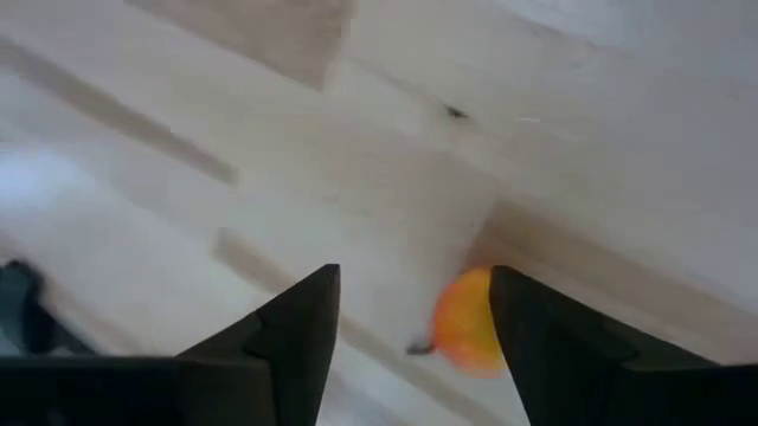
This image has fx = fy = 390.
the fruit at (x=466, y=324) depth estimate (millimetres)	114
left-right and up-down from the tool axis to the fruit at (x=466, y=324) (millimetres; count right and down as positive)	(15, 15)
